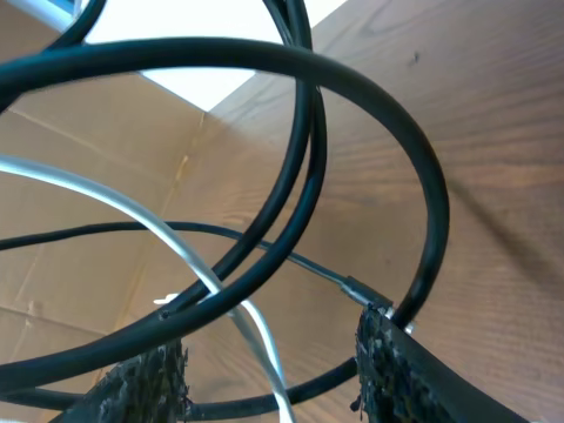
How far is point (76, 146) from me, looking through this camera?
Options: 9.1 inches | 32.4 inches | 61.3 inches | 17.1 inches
32.4 inches
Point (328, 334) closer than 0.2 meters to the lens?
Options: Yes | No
No
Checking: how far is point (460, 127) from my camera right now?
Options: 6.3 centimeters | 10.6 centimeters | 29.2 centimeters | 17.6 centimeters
29.2 centimeters
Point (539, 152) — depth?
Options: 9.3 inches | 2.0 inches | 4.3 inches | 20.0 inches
9.3 inches
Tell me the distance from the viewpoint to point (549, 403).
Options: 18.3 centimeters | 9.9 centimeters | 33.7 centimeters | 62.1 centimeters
18.3 centimeters
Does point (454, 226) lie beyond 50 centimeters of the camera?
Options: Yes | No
No
